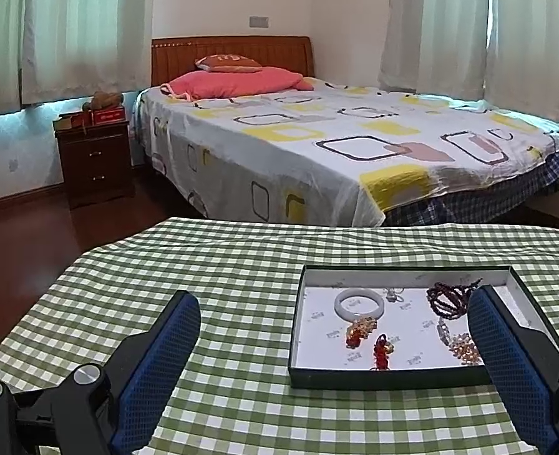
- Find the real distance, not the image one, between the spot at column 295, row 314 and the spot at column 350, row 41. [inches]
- about 104.7 inches
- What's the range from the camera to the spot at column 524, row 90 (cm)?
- about 154.4 centimeters
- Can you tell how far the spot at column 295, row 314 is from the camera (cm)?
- about 46.7 centimeters
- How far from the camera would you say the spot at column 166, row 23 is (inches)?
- about 91.5 inches
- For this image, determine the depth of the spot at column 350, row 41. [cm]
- about 260.5 centimeters
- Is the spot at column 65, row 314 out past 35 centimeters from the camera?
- yes
